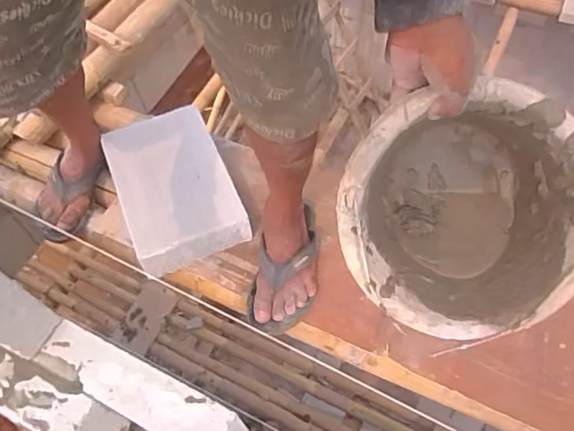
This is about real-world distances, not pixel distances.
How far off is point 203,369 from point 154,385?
1.748 meters

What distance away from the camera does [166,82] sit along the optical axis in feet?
3.803

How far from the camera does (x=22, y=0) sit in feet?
1.737

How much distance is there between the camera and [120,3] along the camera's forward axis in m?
1.218

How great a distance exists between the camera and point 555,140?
48.8 cm

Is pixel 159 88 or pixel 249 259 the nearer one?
pixel 249 259

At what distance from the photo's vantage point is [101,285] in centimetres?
267.8

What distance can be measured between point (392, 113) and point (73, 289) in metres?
2.503

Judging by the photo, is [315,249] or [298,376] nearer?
[315,249]

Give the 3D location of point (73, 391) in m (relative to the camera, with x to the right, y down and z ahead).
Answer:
(-0.306, 0.253, 0.743)

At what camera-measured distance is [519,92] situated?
468mm

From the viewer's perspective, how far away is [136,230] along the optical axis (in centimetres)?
87.6

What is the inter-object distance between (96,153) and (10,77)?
0.408 meters

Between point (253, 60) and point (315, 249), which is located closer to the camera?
point (253, 60)

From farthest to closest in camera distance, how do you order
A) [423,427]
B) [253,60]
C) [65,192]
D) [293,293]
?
[423,427] > [65,192] > [293,293] > [253,60]

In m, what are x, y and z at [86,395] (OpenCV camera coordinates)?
(-0.286, 0.258, 0.740)

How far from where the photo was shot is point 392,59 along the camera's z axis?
0.445m

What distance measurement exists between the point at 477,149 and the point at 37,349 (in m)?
0.680

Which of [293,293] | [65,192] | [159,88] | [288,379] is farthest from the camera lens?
[288,379]

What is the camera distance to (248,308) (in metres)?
0.881

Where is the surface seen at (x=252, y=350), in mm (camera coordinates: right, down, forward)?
(-164, 643, 2469)

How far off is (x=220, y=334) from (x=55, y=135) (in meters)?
1.627

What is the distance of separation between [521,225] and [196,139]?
23.19 inches
